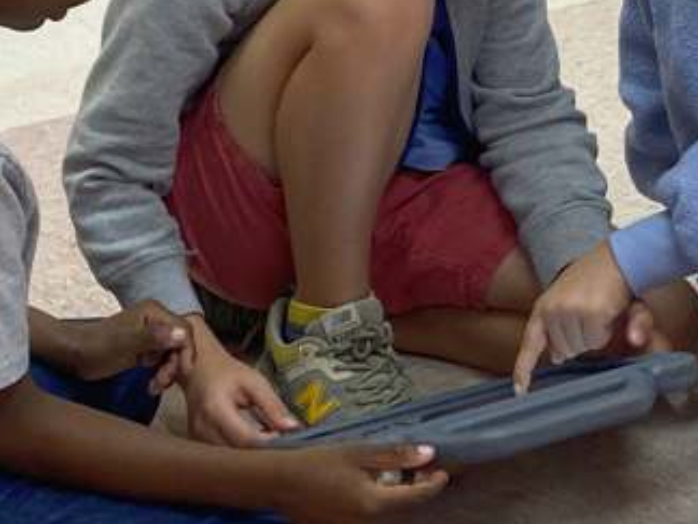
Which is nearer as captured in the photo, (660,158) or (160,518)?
(160,518)

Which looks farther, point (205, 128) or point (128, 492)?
point (205, 128)

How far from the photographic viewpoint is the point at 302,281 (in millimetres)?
1264

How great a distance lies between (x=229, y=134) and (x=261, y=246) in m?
0.08

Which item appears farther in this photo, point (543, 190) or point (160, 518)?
point (543, 190)

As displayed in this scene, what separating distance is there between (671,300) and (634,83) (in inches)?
5.7

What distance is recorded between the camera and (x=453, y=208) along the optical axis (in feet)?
4.37

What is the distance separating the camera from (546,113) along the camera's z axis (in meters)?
1.33

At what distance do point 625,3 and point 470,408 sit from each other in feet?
1.05

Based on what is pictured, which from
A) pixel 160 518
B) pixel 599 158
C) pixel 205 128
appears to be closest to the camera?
pixel 160 518

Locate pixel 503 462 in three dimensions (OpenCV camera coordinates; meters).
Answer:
(0.10, 0.12, 1.25)

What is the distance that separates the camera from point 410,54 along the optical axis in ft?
3.97

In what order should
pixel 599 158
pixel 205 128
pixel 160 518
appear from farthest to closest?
pixel 599 158
pixel 205 128
pixel 160 518

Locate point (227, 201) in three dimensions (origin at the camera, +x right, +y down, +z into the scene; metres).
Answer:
(-0.08, -0.04, 1.27)

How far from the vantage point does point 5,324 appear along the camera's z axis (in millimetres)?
1007

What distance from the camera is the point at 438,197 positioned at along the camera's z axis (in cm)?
134

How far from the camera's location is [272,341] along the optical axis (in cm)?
129

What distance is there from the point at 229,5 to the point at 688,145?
0.98 ft

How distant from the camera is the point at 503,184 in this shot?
4.35 feet

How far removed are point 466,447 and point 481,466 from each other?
16cm

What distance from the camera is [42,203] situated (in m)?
1.61

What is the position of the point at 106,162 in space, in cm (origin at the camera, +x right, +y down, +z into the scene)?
(-15, -6, 125)

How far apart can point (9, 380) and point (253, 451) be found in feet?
0.44
